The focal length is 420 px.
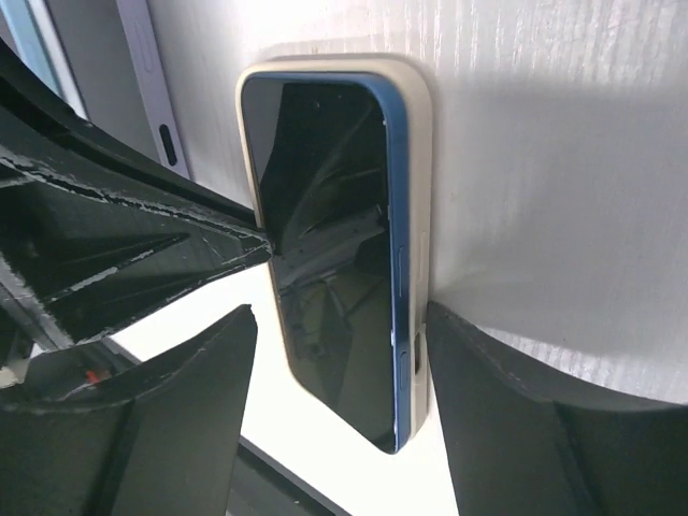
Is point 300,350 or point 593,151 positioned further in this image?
point 300,350

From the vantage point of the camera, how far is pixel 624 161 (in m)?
0.10

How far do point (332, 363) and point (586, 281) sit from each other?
0.10m

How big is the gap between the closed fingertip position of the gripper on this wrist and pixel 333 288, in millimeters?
9

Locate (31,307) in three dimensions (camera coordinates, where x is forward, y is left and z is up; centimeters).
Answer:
(13.0, 9.8, -1.4)

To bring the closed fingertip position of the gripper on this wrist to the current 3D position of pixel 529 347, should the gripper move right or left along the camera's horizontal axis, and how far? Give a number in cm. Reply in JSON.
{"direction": "right", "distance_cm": 6.0}

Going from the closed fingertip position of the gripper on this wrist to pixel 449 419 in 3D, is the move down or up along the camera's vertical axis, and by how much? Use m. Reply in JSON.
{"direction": "down", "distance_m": 0.027}

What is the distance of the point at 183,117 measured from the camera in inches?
7.47

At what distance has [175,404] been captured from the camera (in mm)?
79

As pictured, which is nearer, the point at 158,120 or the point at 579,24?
the point at 579,24

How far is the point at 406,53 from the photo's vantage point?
0.378 ft

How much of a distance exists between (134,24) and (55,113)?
0.06 meters

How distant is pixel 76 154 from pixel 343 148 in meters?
0.08

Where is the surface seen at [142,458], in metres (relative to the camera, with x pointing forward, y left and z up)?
(0.066, 0.032, -0.031)

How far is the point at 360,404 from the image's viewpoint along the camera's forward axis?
0.17m

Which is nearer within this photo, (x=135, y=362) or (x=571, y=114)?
(x=571, y=114)

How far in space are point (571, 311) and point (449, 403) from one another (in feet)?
0.14

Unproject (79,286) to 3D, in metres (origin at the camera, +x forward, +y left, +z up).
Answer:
(0.139, 0.089, -0.008)

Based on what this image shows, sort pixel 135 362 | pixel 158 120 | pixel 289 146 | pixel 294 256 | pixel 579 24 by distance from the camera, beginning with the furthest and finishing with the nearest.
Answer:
1. pixel 135 362
2. pixel 158 120
3. pixel 294 256
4. pixel 289 146
5. pixel 579 24

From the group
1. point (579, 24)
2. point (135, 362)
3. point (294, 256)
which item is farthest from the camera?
point (135, 362)

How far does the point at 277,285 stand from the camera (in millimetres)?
178

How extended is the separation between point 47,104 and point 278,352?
15.3 cm

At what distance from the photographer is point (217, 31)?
0.508 feet

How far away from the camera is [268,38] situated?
0.14 metres

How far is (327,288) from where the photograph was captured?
0.508 ft

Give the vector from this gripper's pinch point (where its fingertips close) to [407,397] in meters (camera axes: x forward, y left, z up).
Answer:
(0.006, -0.025, -0.032)
